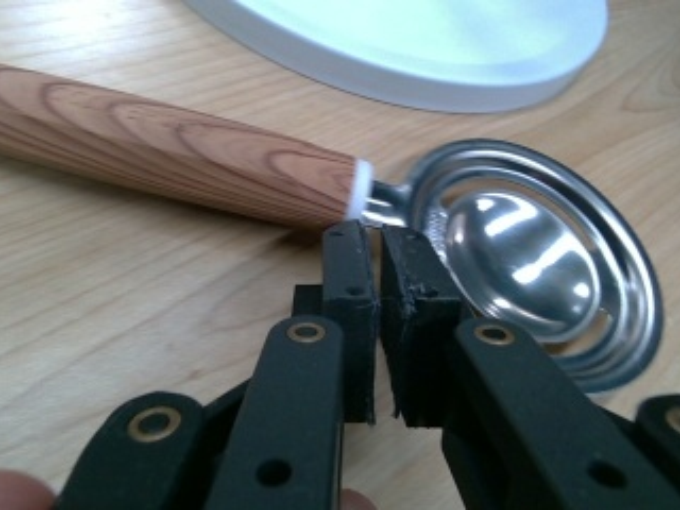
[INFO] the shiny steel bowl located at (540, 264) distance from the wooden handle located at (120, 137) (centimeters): 10.2
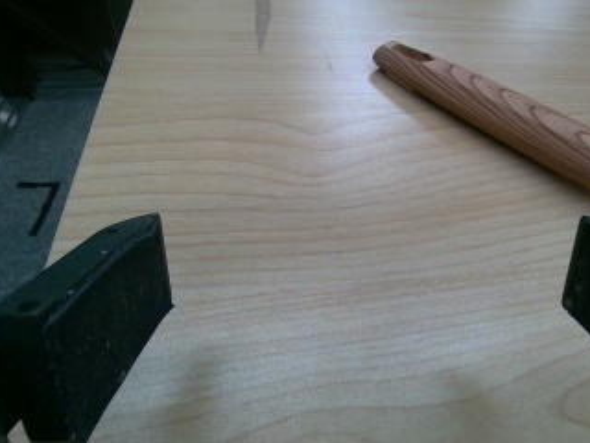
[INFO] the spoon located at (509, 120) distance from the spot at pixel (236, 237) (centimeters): 11.8
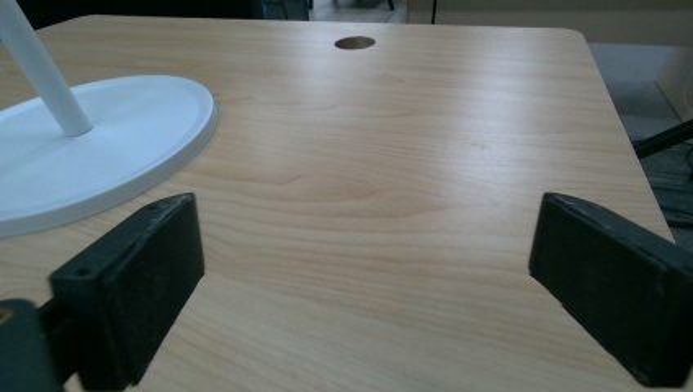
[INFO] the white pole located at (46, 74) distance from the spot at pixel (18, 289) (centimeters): 15.3
